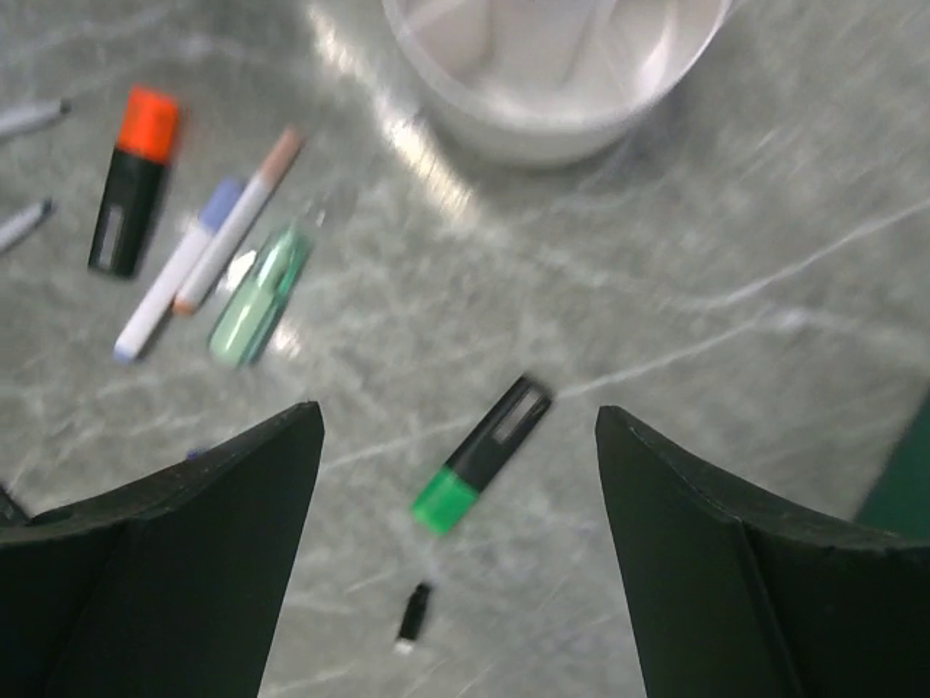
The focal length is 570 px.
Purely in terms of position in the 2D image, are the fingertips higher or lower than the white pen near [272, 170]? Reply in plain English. In the 2D image, the fingertips appear lower than the white pen near [272, 170].
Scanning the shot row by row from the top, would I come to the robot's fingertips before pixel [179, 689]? Yes.
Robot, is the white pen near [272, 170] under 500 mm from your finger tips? yes
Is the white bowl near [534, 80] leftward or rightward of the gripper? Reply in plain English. Right.
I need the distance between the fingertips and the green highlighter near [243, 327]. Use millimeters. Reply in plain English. Roughly 218 mm.
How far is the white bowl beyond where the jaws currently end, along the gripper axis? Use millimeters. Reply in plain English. 247 mm more.
